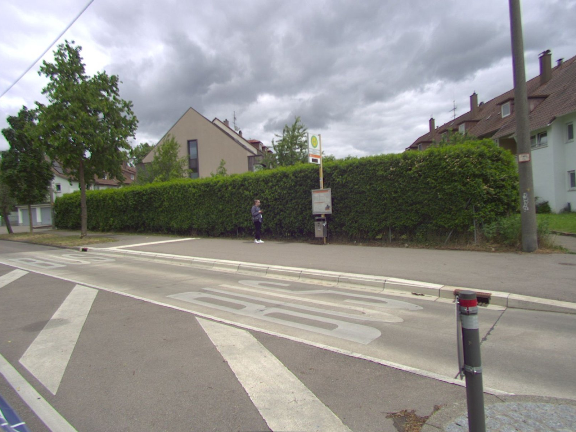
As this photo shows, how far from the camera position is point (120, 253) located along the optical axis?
13.2 m

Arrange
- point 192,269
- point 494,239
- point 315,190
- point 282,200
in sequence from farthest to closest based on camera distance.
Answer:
point 282,200, point 315,190, point 494,239, point 192,269

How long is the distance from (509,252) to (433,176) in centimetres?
292

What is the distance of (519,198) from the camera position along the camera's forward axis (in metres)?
10.8

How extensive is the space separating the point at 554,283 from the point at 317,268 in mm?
4437

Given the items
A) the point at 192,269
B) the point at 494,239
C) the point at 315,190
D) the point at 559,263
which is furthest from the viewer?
the point at 315,190

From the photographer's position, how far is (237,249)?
496 inches

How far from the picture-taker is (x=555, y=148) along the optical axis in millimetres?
22067

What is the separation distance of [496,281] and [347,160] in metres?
7.75

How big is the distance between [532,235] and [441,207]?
2415 millimetres

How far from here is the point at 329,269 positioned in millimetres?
8333

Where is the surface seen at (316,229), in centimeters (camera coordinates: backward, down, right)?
(-1298, 47, 103)

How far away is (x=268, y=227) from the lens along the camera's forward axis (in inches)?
606

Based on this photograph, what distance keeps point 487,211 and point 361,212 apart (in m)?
3.82

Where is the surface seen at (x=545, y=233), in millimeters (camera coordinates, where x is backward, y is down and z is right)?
(-9495, 446, 6587)

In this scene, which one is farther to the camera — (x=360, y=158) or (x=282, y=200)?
(x=282, y=200)

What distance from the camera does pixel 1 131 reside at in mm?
22159

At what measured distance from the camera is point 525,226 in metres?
9.45

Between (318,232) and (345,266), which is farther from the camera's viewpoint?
(318,232)

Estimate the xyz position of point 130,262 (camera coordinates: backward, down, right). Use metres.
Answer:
(-11.46, 1.47, -5.13)

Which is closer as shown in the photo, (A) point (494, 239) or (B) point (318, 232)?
(A) point (494, 239)

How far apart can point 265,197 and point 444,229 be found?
7.01m

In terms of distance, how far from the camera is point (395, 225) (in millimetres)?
11959
